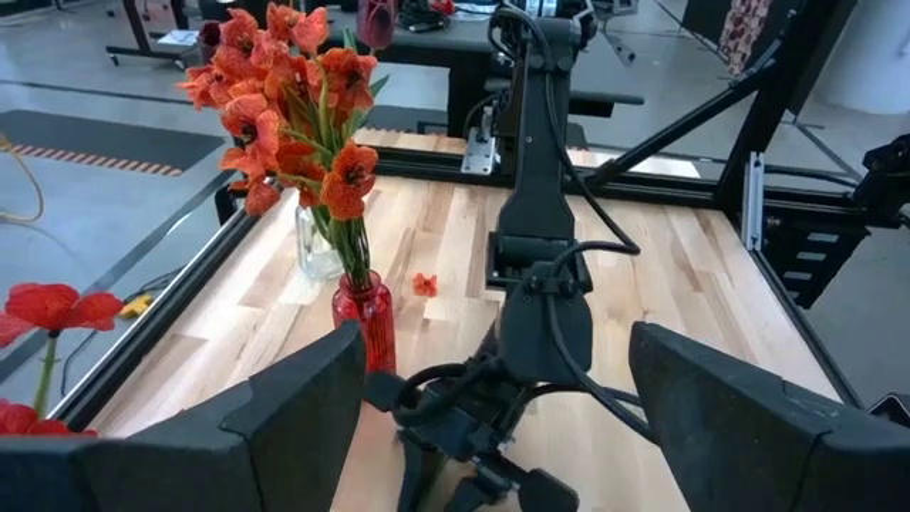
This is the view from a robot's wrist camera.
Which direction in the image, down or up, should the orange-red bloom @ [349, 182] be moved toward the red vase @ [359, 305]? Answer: down
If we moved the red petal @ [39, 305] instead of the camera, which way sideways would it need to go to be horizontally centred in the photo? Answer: right
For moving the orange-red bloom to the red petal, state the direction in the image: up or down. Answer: down
